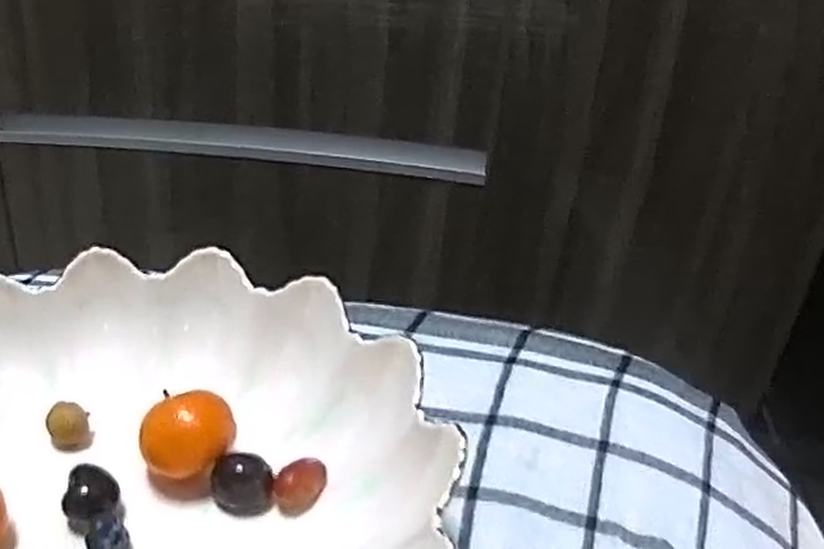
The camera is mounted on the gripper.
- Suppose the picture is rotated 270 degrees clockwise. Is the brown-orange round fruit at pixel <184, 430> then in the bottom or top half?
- bottom
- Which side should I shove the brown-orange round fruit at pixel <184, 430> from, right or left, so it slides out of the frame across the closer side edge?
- right
